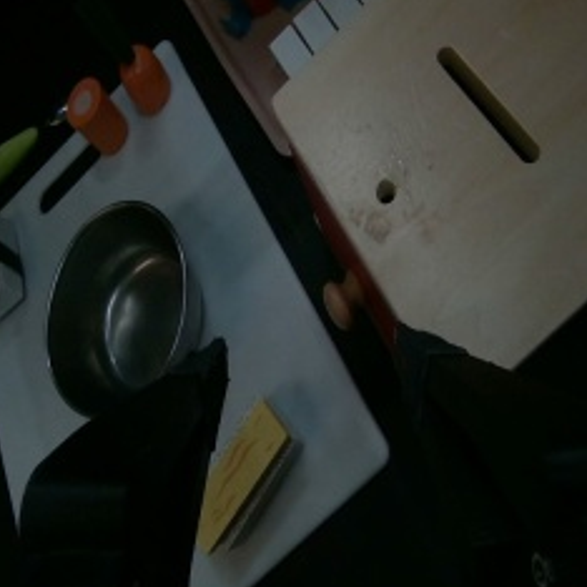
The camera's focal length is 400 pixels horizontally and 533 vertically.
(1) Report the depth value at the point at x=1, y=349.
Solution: About 36.1 cm
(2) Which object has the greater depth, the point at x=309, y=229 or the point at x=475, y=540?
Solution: The point at x=309, y=229
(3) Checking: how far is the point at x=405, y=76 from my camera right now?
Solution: About 18.1 cm
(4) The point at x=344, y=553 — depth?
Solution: About 23.9 cm
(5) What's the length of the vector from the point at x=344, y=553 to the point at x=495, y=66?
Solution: About 21.3 cm
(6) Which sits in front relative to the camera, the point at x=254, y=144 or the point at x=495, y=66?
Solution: The point at x=495, y=66
